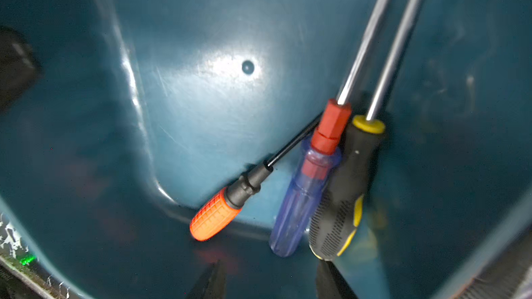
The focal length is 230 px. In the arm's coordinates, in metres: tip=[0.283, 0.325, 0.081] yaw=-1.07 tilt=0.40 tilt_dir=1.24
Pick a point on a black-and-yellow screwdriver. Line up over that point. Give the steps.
Black-and-yellow screwdriver: pixel (338, 214)
Going straight down, the gripper lands at: (292, 225)
Offset right in the image: about 0.025 m
Offset up in the image: about 0.012 m
Image right, in the arm's axes = (cos(yaw), sin(yaw)) = (cos(-1.07), sin(-1.07)) = (0.480, -0.877)
Image up, in the arm's axes = (-sin(yaw), cos(yaw)) = (0.877, 0.480)
Move = offset right * image right + offset up * image up = 0.025 * (0.480, -0.877) + 0.012 * (0.877, 0.480) = (0.023, -0.016) m
Goal = tip + move = (0.283, 0.325) + (0.023, -0.016) = (0.306, 0.309) m
Distance to move = sqrt(0.023^2 + (-0.016)^2) = 0.028 m
Already lined up (within 0.02 m)? 0.028 >= 0.02, so no
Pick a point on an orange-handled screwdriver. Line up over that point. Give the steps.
Orange-handled screwdriver: pixel (221, 209)
Going straight down, the gripper lands at: (292, 225)
Offset right in the image: about -0.042 m
Offset up in the image: about 0.007 m
Image right, in the arm's axes = (cos(yaw), sin(yaw)) = (cos(-1.07), sin(-1.07)) = (0.480, -0.877)
Image up, in the arm's axes = (-sin(yaw), cos(yaw)) = (0.877, 0.480)
Move = offset right * image right + offset up * image up = -0.042 * (0.480, -0.877) + 0.007 * (0.877, 0.480) = (-0.014, 0.040) m
Goal = tip + move = (0.283, 0.325) + (-0.014, 0.040) = (0.269, 0.365) m
Distance to move = sqrt((-0.014)^2 + 0.040^2) = 0.042 m
Already lined up (within 0.02 m)? 0.042 >= 0.02, so no
